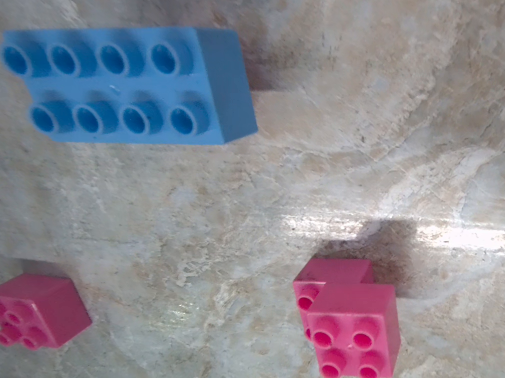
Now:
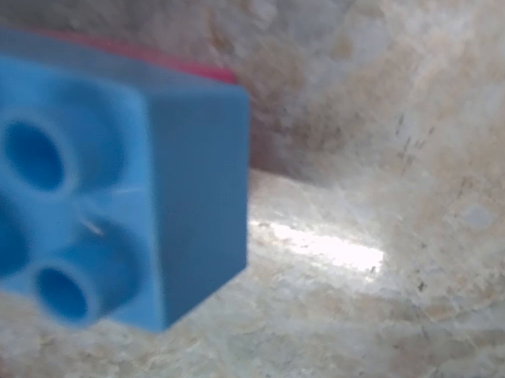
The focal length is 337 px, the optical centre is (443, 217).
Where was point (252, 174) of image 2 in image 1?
[252, 93]
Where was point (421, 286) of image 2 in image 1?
[362, 139]
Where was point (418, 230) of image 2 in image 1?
[351, 102]
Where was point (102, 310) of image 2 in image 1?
[198, 131]
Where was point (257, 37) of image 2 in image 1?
[237, 10]
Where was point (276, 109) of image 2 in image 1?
[256, 50]
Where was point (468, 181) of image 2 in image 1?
[369, 63]
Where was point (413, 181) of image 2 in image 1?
[339, 72]
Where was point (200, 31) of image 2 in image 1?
[207, 16]
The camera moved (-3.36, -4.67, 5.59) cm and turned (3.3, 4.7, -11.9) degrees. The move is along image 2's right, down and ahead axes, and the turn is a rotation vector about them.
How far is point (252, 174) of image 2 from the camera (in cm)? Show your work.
Match in image 1: (252, 93)
Lens distortion: small, but non-square pixels can throw off triangulation
Estimated depth ~ 8.0 cm
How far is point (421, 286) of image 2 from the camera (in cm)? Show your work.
Match in image 1: (362, 139)
Lens distortion: small
Corrected for the turn = (362, 139) rotated by (-3.3, -4.7, 11.9) degrees = (350, 140)
Shift in y = 140 - 286 = -146 px
Pixels from centre = 140 - 217 = -77 px
Depth = (focal length * move down - pixels from centre * move ahead) / shift = (337 * (-4.67) - (-77) * 5.59) / (-146) = (-1573.79 - (-430.43)) / (-146) = -1143.36 / (-146) = 7.8 cm
